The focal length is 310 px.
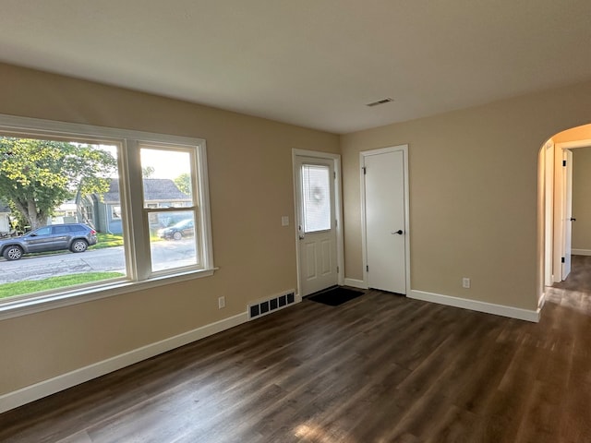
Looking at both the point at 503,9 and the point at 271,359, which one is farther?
the point at 271,359

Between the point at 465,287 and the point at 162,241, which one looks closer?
the point at 162,241

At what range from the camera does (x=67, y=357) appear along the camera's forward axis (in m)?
2.48

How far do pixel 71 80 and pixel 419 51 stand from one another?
2.74m

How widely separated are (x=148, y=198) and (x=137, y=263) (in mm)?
622

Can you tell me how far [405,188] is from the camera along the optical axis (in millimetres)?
4289

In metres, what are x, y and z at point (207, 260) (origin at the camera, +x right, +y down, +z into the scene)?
(-0.96, 0.43, 3.36)

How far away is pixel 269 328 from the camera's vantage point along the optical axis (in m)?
3.52

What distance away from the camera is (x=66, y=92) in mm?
2480

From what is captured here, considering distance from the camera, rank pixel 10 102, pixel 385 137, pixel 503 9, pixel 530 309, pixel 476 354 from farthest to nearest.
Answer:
1. pixel 385 137
2. pixel 530 309
3. pixel 476 354
4. pixel 10 102
5. pixel 503 9

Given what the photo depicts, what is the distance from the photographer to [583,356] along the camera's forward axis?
103 inches

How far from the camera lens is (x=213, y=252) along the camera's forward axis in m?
3.41

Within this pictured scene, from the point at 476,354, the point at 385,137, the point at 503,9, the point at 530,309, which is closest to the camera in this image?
the point at 503,9

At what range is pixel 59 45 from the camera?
201 cm

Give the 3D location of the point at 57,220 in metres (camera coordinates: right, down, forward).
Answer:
(-1.96, -0.01, 2.54)

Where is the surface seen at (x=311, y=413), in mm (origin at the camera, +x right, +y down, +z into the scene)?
(109, 1294, 2078)

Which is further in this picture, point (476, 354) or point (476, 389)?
point (476, 354)

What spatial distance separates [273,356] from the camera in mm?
2865

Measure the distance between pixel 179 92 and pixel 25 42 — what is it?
1146 mm

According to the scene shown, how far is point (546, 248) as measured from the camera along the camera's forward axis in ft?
13.9

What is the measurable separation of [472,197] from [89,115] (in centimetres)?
408

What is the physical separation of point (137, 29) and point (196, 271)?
2.20m

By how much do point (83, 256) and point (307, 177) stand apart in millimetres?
2945
